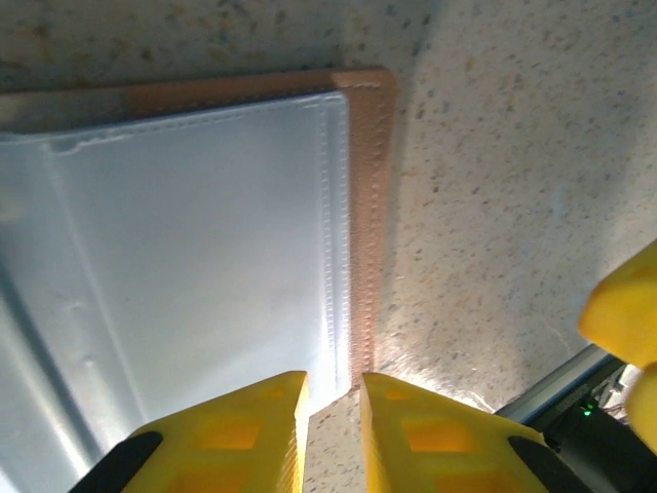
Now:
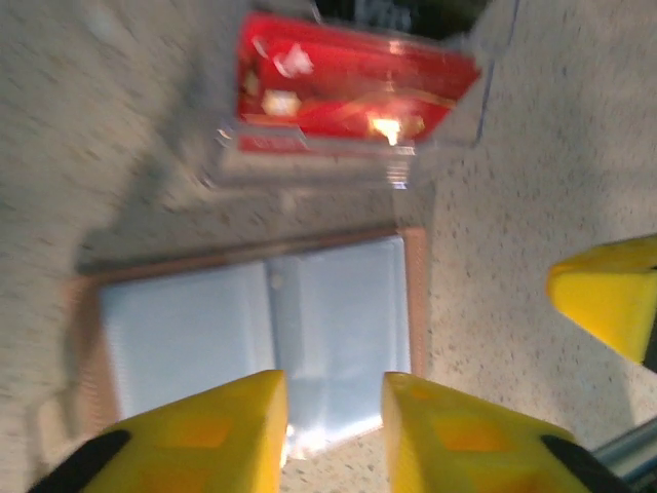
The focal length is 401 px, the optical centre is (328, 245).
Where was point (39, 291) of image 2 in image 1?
out of view
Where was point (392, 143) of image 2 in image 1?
out of view
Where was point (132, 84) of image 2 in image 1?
out of view
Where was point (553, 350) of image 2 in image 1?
[531, 286]
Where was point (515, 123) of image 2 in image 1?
out of view
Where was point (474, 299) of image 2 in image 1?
[439, 229]
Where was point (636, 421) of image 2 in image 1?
[589, 341]
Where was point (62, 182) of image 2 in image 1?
out of view
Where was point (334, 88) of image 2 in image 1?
out of view
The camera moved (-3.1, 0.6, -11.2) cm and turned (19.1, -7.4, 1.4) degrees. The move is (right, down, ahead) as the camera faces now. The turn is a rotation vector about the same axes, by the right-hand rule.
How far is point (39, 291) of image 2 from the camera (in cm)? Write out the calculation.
Match in image 1: out of view, so can't triangulate
Depth by eye ≈ 14.0 cm
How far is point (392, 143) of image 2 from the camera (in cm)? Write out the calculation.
Match in image 1: out of view, so can't triangulate
Depth by eye ≈ 17.8 cm
